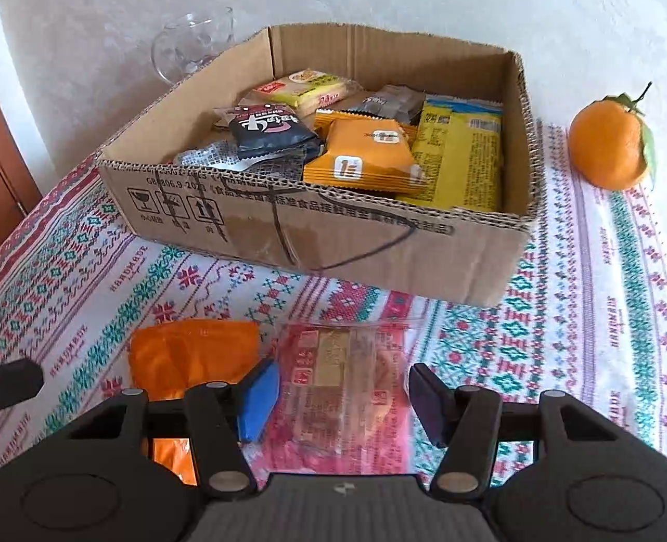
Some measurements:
Prompt: In this image, is pixel x=222, y=41 over 20 centimetres away from the camera? Reply YES or NO.
Response: YES

Prompt: In this image, is pixel x=505, y=460 over 8 centimetres away from the camera? Reply YES or NO.
Response: YES

Prompt: In this image, is pixel x=129, y=81 over 90 centimetres away from the camera? Reply YES or NO.
Response: NO

Prompt: In this image, is pixel x=59, y=138 over 100 centimetres away from the camera? Reply YES or NO.
Response: NO

Prompt: In this image, is pixel x=383, y=128 over 14 centimetres away from the camera? Reply YES or NO.
Response: YES

Prompt: In this image, is pixel x=463, y=227 over 9 centimetres away from the camera? Reply YES or NO.
Response: YES

Prompt: Depth estimate for pixel x=635, y=366, please. [cm] Just the number.
Response: 17.8

